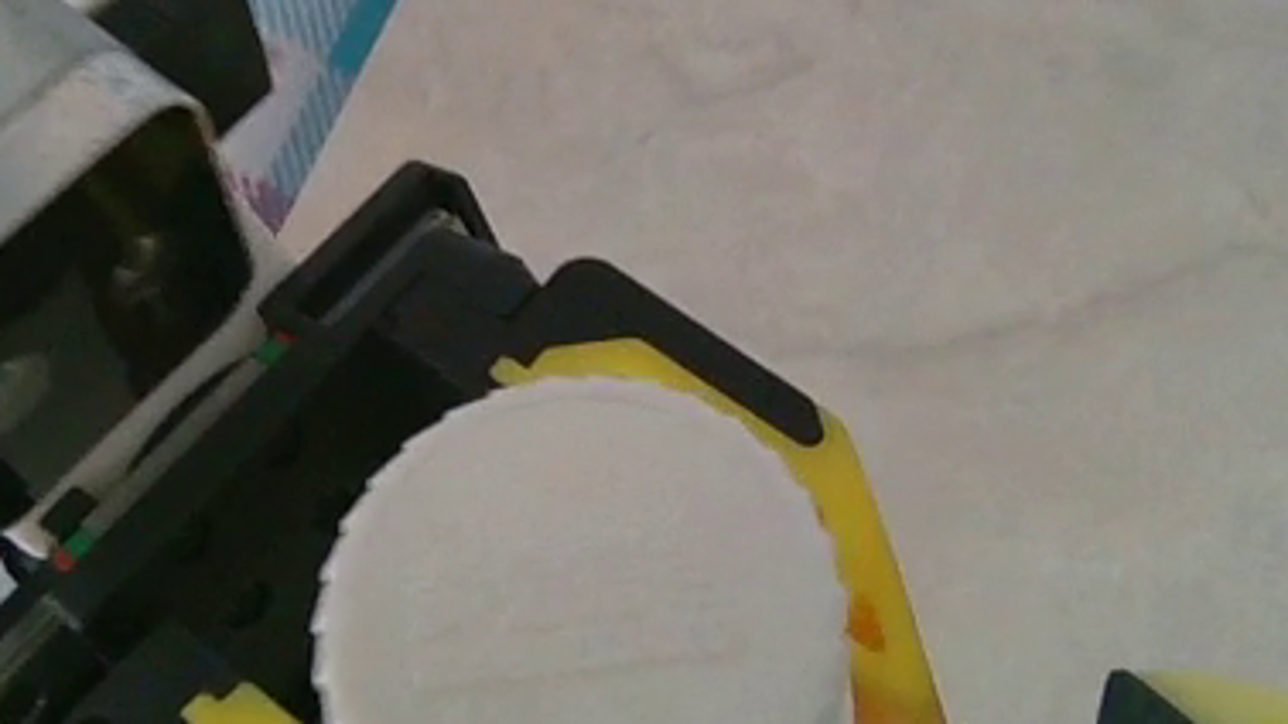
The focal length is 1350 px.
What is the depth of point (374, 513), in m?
0.107
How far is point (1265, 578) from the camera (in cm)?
35.4
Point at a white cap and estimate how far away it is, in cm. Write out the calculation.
Location: (579, 609)
Opposite edges: (319, 672), (845, 672)
Apparent size = 845 - 319 = 526 px
Real size ~ 3.8 cm
Distance = focal length * real size / apparent size = 1350 * 3.8 / 526 = 9.8 cm
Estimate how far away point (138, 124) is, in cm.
11.9
